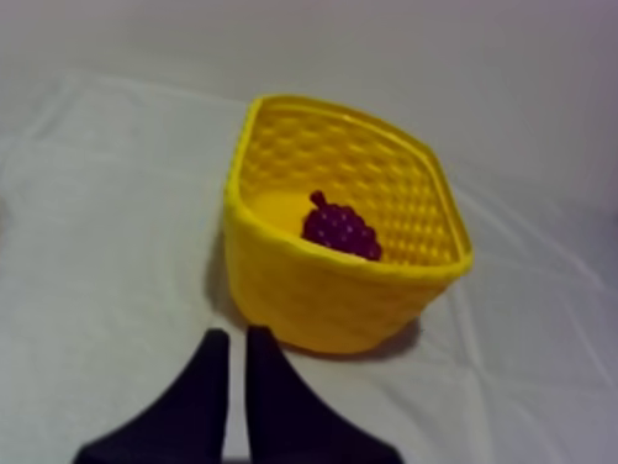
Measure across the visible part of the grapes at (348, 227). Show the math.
Physical size ≈ 6.0 cm
Opposite edges: (308, 213), (375, 237)
Size in the image = √((375 - 308)² + (237 - 213)²) = 71 px
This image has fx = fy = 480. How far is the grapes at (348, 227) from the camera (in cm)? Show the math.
Distance = focal length × physical size / size in the image = 480 × 6.0 / 71 = 40.6 cm
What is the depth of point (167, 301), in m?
0.352
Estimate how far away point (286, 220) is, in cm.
45.5
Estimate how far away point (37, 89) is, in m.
0.545
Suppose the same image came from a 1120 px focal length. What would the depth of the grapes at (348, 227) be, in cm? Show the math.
Distance = focal length × physical size / size in the image = 1120 × 6.0 / 71 = 94.6 cm
